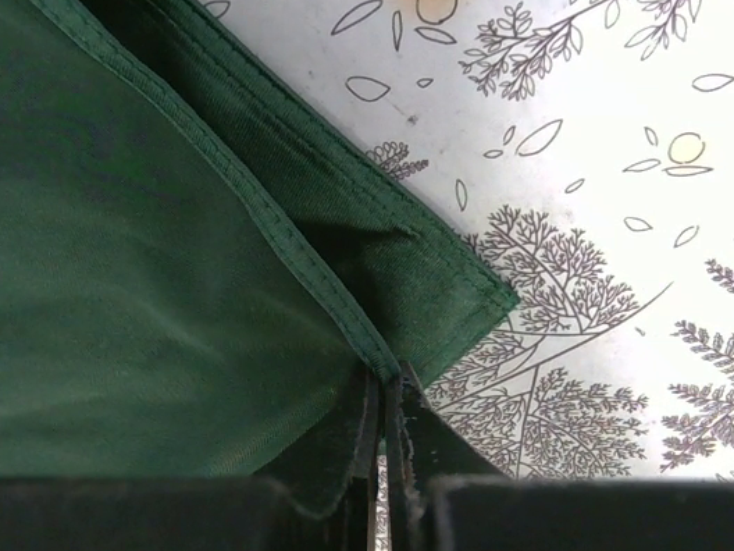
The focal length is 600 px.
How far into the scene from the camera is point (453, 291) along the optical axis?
0.149 meters

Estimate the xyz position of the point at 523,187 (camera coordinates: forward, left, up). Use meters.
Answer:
(0.137, -0.036, 0.020)

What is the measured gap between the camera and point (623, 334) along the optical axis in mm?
154

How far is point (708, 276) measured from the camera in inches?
5.67

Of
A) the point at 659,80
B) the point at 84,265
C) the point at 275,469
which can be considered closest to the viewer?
the point at 275,469

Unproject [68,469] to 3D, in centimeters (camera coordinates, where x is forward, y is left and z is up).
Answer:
(19.4, 9.7, -6.3)

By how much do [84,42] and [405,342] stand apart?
100 millimetres

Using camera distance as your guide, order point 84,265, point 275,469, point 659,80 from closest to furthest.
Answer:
point 275,469
point 659,80
point 84,265

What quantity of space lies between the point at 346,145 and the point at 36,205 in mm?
77

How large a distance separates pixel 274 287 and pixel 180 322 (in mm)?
29

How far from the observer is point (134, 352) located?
167mm

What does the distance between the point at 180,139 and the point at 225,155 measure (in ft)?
0.036

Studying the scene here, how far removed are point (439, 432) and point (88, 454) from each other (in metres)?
0.141

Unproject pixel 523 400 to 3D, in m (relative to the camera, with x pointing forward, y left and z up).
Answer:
(0.167, -0.044, -0.035)

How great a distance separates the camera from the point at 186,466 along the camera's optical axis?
0.615ft

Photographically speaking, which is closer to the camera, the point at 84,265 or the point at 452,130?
the point at 452,130

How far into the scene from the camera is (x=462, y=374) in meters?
0.164

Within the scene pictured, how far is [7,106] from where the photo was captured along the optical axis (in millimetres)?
136

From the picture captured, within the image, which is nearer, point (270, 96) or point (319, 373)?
point (270, 96)

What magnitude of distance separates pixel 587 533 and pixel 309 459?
0.058 m

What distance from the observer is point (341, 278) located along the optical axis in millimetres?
149

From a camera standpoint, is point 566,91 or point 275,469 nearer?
point 275,469

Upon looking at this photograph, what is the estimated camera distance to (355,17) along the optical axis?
12.3 centimetres
